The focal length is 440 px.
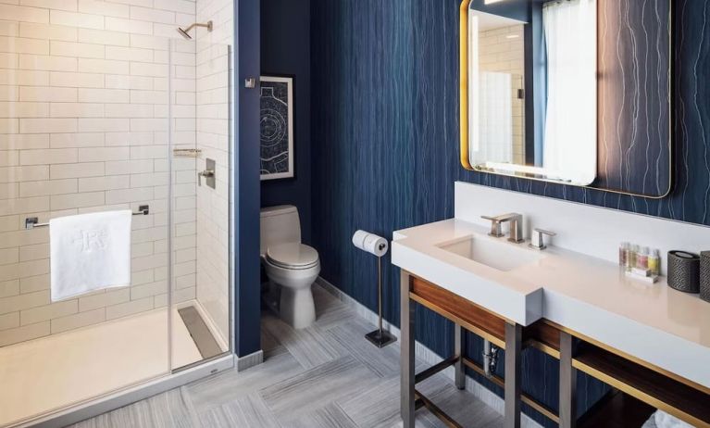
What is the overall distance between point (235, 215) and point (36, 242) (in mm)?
976

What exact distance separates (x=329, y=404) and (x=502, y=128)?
1.60 m

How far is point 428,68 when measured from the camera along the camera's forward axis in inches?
93.0

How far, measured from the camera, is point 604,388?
5.45 feet

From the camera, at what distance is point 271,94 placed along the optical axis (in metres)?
3.38

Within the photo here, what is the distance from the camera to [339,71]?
3.23 metres

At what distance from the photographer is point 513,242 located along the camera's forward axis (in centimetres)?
184

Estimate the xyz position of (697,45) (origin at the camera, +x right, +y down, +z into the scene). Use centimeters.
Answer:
(106, -52, 135)

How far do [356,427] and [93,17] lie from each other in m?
2.99

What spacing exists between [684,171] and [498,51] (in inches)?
35.9

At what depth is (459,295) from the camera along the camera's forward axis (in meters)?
1.54

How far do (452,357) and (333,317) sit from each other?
3.64 ft

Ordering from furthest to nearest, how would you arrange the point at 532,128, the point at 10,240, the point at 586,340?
the point at 10,240 → the point at 532,128 → the point at 586,340

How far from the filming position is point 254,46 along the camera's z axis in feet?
7.86

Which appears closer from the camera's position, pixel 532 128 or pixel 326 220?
pixel 532 128

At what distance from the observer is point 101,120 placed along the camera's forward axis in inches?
97.3

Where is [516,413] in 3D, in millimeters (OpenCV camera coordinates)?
(534, 662, 1448)

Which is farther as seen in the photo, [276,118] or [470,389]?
[276,118]

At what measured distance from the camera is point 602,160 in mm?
1611

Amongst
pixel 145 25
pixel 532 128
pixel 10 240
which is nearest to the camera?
pixel 532 128

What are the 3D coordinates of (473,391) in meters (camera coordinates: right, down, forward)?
(0.61, 0.92, 2.26)

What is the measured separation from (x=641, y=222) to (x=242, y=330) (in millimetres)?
2036
